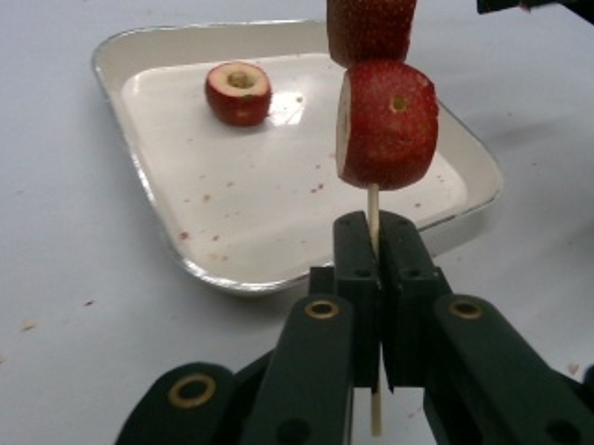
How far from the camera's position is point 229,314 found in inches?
5.32

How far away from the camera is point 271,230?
155 mm

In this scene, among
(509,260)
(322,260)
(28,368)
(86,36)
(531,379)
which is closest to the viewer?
(531,379)

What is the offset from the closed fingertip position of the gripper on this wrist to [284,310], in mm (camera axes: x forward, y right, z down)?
(26, -23, 23)

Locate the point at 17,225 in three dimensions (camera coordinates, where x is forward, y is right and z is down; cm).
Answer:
(14.3, -9.4, 0.1)

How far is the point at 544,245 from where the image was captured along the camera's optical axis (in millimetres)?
180

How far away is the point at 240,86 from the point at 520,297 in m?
0.15

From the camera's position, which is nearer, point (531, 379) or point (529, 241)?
point (531, 379)

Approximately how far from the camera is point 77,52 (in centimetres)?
20.6

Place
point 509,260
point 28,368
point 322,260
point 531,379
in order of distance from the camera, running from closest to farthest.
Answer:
1. point 531,379
2. point 28,368
3. point 322,260
4. point 509,260

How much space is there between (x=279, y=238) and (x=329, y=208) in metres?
0.03

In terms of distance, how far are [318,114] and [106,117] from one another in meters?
0.10

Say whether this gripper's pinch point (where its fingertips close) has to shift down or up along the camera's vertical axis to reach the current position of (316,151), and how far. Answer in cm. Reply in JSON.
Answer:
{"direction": "up", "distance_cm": 4.1}

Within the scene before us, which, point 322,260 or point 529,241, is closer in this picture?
point 322,260

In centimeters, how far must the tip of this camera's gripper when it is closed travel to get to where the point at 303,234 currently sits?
4.7

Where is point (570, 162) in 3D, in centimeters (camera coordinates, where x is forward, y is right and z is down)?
(22.8, 16.4, -3.6)

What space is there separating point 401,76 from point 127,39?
155 mm

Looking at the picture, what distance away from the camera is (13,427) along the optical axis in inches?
4.23

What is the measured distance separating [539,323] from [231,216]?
129 millimetres

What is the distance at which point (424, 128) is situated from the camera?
8.6 cm

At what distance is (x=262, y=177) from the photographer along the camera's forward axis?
172 millimetres

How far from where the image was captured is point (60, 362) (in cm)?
11.8

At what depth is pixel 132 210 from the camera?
15.4 centimetres

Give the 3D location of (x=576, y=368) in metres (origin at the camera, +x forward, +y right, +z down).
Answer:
(0.143, 0.105, 0.055)

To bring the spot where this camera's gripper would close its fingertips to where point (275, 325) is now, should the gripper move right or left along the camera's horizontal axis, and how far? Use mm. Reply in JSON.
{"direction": "left", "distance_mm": 26}

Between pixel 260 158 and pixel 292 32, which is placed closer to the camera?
pixel 260 158

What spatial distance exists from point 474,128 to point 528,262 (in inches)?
3.69
